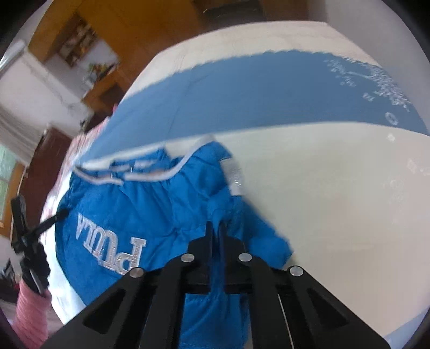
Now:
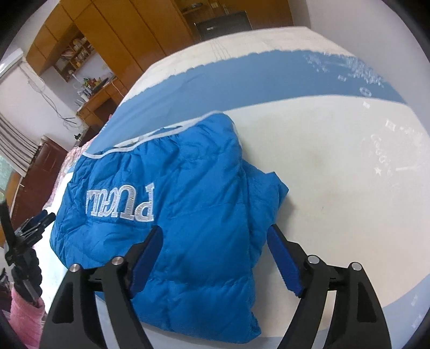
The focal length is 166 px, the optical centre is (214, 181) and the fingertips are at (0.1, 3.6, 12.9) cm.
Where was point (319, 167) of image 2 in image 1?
[332, 219]
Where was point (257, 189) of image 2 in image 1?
[259, 252]
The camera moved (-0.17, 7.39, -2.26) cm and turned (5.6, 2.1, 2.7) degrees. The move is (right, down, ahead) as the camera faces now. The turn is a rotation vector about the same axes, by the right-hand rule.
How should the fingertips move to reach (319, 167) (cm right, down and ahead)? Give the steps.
Match in image 1: (332, 219)
Lens distortion: too large to triangulate
Depth by eye ≈ 18.0 cm
Right of the camera ≈ 13.3 cm
Down from the camera ≈ -1.8 cm
From the fingertips = (right, down, depth) - fingertips = (13.3, -1.8, 18.0) - (0.1, 3.6, 12.9) = (13.2, -5.4, 5.1) cm
Between the fingers? no
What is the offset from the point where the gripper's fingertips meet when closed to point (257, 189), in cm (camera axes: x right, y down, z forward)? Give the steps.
Match in image 1: (259, 252)
Lens distortion: too large to triangulate
Depth by eye ≈ 15.9 cm
Right of the camera = (x - centre x) · depth / focal length = (257 - 214) · 15.9 / 166 = 4.1 cm
Down from the camera = (y - centre y) · depth / focal length = (189 - 181) · 15.9 / 166 = 0.8 cm
From the fingertips = (right, down, depth) - fingertips = (4.1, 0.8, 15.9) - (0.1, 3.6, 12.9) = (4.0, -2.8, 3.0) cm
Between the fingers? no
